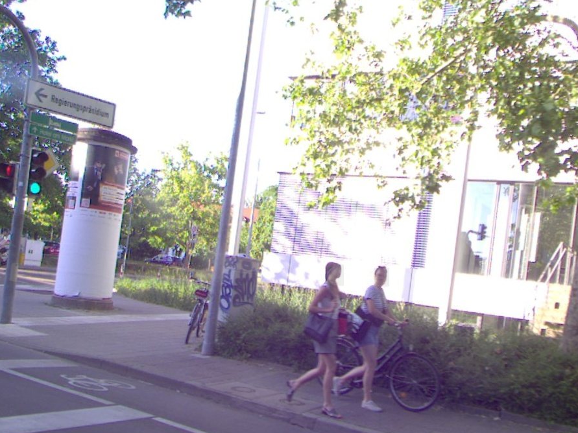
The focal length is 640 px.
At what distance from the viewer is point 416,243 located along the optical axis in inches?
884

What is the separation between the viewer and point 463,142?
1035 centimetres

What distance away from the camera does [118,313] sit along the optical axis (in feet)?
49.3

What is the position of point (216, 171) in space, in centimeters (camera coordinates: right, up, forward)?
(-597, 346, 5291)

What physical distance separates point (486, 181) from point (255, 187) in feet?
39.6

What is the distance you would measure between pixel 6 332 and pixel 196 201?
40.8 metres

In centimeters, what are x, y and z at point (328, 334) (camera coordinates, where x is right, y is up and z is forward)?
(45, -131, 727)

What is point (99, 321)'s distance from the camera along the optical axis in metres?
13.4

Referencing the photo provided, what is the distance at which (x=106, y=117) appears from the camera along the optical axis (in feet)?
42.5

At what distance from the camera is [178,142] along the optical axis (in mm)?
51147

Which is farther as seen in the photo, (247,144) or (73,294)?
(247,144)

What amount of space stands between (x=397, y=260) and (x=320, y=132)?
37.3 feet

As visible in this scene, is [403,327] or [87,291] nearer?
[403,327]

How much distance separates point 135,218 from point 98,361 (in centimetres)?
3973

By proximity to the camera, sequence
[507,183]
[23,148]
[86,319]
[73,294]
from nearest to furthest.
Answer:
[86,319] → [73,294] → [507,183] → [23,148]

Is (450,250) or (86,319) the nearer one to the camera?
(86,319)

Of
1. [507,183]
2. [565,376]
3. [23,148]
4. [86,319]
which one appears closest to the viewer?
[565,376]

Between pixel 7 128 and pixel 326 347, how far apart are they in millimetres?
34445

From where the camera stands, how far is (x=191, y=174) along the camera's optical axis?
1958 inches

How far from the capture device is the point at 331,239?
2422 cm

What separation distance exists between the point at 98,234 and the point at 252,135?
819 centimetres

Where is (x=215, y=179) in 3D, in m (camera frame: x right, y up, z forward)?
(-6.28, 2.91, 54.92)

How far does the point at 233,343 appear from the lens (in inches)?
408
